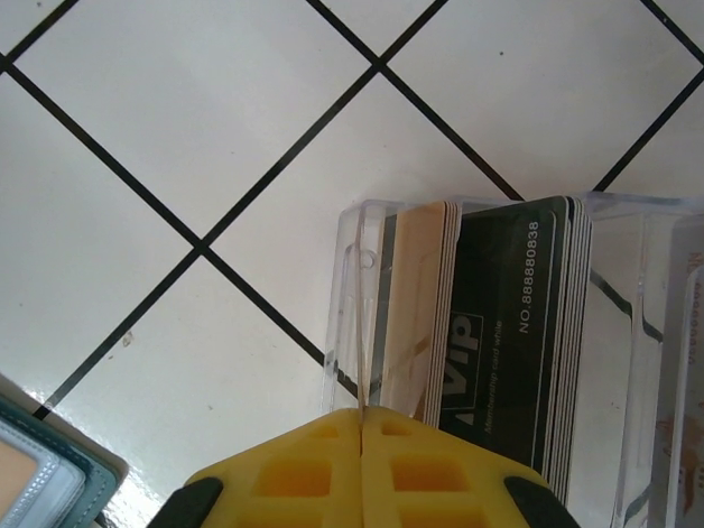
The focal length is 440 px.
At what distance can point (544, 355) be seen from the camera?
0.101 m

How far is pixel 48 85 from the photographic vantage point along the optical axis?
0.544 feet

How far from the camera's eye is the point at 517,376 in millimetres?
106

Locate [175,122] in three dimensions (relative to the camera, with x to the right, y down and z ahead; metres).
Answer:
(-0.068, -0.054, 0.169)

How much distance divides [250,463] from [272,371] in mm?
104

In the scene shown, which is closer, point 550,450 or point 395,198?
point 550,450

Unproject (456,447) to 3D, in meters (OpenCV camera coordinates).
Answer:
(0.017, 0.030, 0.071)

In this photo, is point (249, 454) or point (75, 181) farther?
point (75, 181)

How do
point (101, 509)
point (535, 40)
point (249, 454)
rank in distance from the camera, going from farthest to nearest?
point (535, 40) → point (101, 509) → point (249, 454)

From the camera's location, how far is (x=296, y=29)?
0.173 m

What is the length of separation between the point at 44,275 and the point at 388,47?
0.158m

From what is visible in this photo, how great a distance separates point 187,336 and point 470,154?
0.432 feet

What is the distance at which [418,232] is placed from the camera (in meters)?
0.134

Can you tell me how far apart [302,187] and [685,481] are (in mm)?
144

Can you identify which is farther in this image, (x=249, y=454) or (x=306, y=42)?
(x=306, y=42)

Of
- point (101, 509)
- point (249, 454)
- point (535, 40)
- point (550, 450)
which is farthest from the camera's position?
point (535, 40)

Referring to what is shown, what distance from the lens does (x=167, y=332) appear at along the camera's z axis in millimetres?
167

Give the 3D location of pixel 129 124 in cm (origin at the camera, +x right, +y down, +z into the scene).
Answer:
(-8.5, -5.3, 16.8)

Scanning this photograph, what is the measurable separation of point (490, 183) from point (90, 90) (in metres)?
0.159

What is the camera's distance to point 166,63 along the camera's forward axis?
0.555ft

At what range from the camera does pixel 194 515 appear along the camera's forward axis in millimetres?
55

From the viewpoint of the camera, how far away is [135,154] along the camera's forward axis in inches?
6.60

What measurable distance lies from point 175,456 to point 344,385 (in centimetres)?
7.0
